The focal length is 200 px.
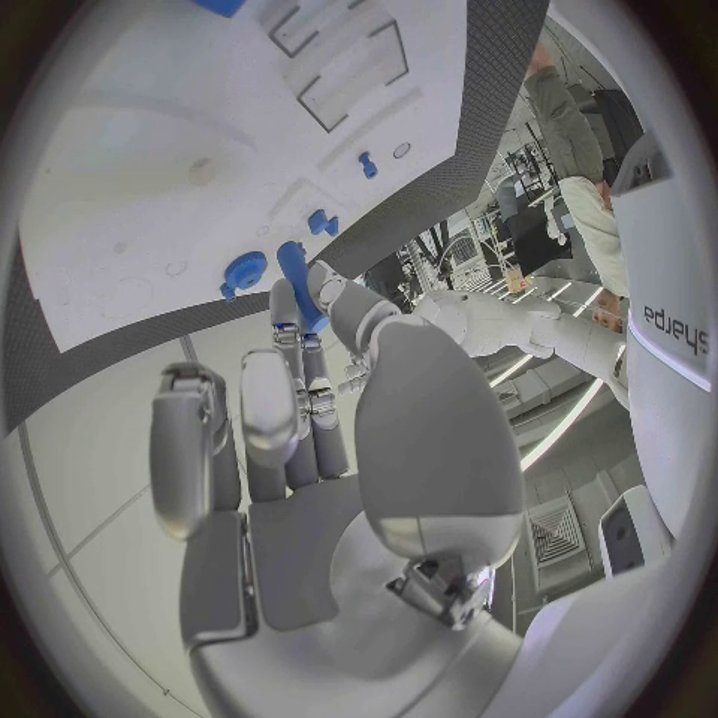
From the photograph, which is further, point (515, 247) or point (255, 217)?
point (515, 247)

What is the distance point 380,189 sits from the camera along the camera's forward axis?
23.9 centimetres

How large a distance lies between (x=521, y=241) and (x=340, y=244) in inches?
133.85

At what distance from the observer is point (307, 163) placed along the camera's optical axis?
141 mm

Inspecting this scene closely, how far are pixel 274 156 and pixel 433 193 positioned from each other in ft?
1.13

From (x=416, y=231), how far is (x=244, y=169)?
0.55m

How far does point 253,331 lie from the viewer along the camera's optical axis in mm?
882

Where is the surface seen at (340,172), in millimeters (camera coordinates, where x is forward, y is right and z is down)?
(171, -12, -151)

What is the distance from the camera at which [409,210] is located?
1.223 ft

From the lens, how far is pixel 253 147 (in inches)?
3.94

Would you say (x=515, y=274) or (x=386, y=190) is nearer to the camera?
(x=386, y=190)

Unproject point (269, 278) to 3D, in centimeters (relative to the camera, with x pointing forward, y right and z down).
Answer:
(32.2, -14.2, -11.0)

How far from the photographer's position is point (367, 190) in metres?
0.23

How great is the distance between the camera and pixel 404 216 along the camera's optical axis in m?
0.39

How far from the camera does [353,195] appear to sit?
0.22 meters

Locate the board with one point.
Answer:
(166, 166)

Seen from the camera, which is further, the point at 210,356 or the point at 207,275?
the point at 210,356
